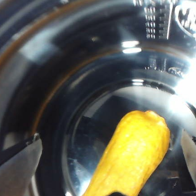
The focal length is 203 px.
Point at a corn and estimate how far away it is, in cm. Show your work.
Position in the image: (130, 158)
Endpoints: (102, 154), (148, 179)
Size in pixels = sqrt((148 - 102)^2 + (179 - 154)^2) = 52 px
True size: about 3.8 cm
Distance from the camera = focal length * true size / size in pixels = 203 * 3.8 / 52 = 14.8 cm
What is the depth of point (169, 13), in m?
0.129
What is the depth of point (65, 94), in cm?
19.2
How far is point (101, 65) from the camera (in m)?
0.189
